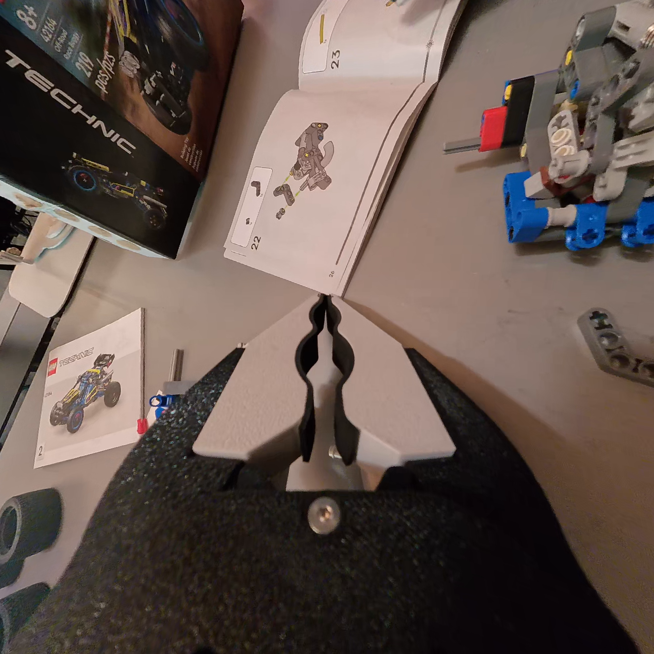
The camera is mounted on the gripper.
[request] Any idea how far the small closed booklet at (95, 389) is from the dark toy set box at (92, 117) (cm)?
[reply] about 19.3 centimetres
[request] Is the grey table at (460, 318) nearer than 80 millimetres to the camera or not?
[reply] no
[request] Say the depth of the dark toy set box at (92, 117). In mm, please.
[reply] about 160 millimetres
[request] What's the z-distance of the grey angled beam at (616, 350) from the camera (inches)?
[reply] about 3.7 inches
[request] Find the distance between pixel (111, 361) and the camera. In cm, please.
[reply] about 22.6 centimetres
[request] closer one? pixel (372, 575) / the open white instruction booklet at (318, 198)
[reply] pixel (372, 575)
